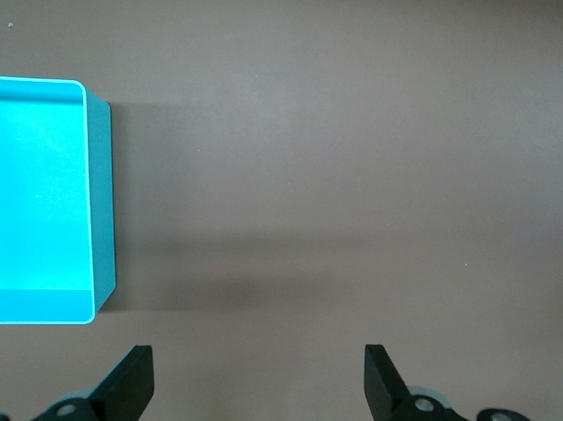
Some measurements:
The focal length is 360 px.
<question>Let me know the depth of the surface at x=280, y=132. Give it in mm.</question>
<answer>Around 558mm.</answer>
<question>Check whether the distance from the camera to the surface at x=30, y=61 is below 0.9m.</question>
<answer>Yes.</answer>
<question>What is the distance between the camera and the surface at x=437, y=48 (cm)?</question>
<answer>Around 55.5cm.</answer>
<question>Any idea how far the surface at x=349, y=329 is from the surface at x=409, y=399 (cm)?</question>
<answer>Around 54.1cm.</answer>
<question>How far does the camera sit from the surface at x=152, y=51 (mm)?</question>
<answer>Around 524mm.</answer>
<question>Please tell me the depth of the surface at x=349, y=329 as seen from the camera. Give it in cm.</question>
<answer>Around 62.3cm.</answer>
